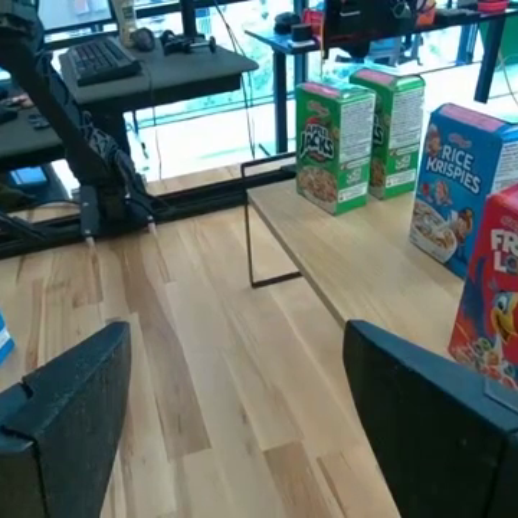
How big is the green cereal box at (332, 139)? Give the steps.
Physical span ≈ 12.3 cm
Edge pixels: (328, 210), (336, 88)
Apparent span = √((336 - 328)² + (210 - 88)²) = 122 px
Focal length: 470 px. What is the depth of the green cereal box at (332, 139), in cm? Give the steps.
Depth = focal length · physical span / apparent span = 470 · 12.3 / 122 = 47.4 cm
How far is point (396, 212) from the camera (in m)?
0.480
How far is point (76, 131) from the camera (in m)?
0.664
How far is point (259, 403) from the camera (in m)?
0.486
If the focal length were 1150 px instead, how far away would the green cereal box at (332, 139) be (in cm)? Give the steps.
Depth = focal length · physical span / apparent span = 1150 · 12.3 / 122 = 115.9 cm
